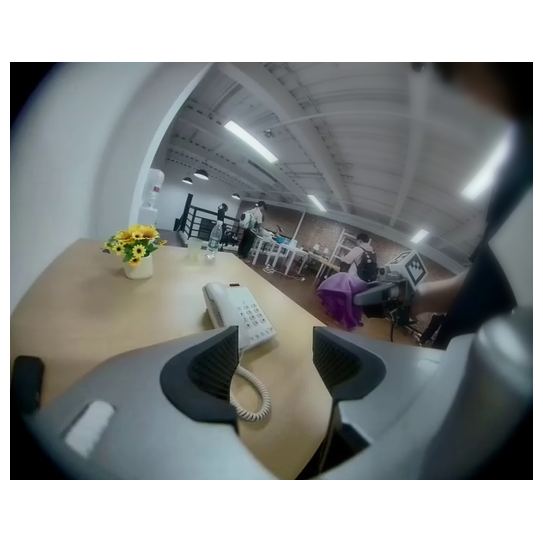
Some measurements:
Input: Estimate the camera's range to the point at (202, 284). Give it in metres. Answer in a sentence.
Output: The camera's distance to the point at (202, 284) comes out to 0.48 m.
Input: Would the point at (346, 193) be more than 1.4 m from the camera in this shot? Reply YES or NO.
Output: YES.
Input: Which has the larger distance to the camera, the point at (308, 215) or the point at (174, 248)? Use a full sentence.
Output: Comparing the point at (308, 215) with the point at (174, 248), the object at greater depth is the point at (308, 215).
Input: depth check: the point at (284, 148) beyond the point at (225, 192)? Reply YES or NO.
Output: NO.
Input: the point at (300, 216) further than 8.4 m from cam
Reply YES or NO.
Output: NO.
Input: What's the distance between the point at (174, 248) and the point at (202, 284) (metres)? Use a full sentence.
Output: Between the point at (174, 248) and the point at (202, 284), the distance is 0.40 m.
